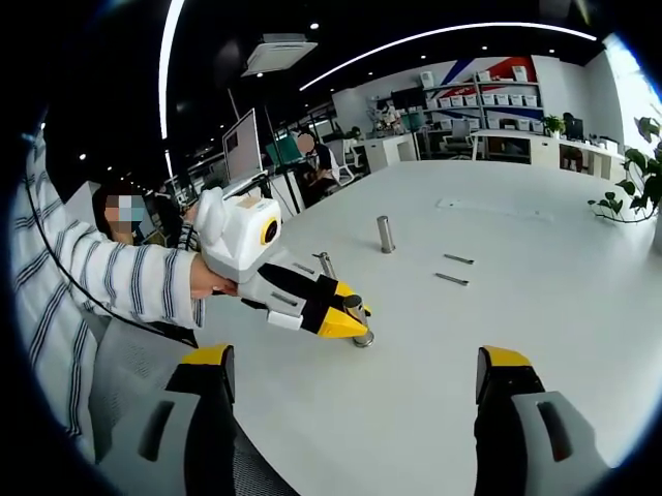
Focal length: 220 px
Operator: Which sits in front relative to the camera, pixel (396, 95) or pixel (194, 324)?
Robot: Pixel (194, 324).
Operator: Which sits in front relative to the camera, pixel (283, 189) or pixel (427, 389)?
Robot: Pixel (427, 389).
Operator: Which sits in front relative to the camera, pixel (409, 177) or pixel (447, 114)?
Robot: Pixel (409, 177).
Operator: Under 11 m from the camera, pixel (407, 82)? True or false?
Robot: True.
